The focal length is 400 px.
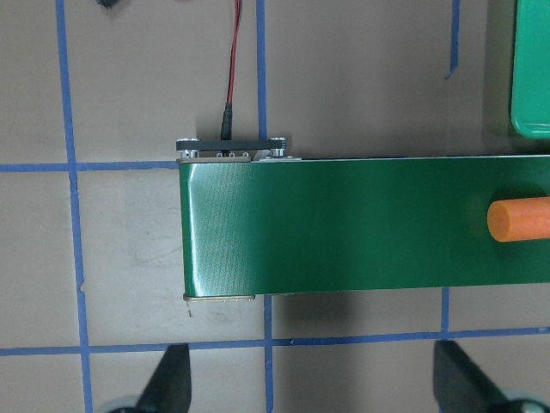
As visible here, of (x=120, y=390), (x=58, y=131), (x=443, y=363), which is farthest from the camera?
(x=120, y=390)

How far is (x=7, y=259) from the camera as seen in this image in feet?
1.65

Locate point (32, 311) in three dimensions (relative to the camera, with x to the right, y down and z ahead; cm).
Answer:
(-31.6, 13.4, 51.3)

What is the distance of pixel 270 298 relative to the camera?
52.6 cm

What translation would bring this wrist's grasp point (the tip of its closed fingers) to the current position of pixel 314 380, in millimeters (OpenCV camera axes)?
(39, 177, 381)

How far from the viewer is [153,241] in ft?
1.68

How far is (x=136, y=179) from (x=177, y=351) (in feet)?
1.30

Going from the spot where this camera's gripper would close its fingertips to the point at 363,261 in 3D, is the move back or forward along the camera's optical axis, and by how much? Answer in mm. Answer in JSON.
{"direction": "forward", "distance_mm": 291}

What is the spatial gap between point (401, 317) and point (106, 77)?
0.49 metres

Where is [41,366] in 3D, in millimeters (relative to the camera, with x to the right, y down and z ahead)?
(-309, 208, 521)

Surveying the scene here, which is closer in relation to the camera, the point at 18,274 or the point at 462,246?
the point at 462,246

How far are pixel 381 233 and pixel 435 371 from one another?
0.31 m

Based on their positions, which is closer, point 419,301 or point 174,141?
point 174,141

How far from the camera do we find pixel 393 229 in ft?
1.48

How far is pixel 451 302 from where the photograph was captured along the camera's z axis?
0.54 metres

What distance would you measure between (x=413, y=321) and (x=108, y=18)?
547mm

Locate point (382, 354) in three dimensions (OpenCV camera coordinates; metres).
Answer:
(0.143, 0.199, 0.541)

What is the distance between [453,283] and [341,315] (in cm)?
14.9

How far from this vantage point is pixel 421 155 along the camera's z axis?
1.694 ft

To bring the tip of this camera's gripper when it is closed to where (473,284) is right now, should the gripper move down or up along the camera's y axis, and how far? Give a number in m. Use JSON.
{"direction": "down", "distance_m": 0.031}

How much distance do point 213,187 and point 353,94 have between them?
0.710 feet

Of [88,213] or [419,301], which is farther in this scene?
[419,301]

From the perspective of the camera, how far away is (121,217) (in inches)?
19.91

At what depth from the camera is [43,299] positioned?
512mm

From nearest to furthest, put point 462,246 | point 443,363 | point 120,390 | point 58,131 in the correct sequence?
point 443,363 → point 462,246 → point 58,131 → point 120,390

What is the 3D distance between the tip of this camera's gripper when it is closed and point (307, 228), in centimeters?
28.7

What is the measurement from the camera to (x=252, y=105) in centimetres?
49.9
